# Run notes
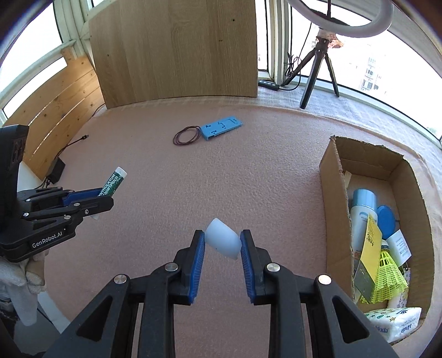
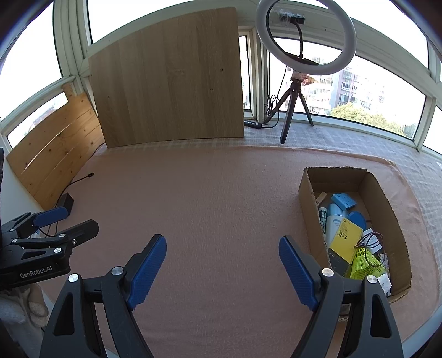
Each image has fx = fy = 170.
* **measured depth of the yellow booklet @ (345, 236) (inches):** 8.2
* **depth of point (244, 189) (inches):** 13.7
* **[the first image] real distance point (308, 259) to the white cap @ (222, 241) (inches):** 4.8
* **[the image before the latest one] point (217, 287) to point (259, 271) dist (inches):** 4.5
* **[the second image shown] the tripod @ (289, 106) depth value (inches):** 16.1
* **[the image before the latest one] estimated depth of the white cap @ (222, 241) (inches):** 4.5
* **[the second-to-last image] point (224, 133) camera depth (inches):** 11.7
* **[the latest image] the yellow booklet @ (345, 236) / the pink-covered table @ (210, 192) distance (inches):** 10.7
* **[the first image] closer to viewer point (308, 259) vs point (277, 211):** point (308, 259)
